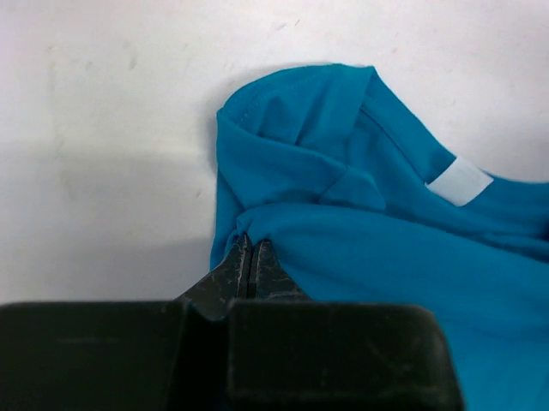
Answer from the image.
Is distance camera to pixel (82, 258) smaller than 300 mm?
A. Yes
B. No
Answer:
A
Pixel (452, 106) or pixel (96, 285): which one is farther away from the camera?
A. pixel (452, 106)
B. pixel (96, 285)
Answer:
A
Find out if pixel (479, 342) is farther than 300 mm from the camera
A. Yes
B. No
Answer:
B
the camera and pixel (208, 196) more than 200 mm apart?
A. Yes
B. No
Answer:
B
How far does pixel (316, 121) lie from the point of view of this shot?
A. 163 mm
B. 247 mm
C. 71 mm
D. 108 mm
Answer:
A
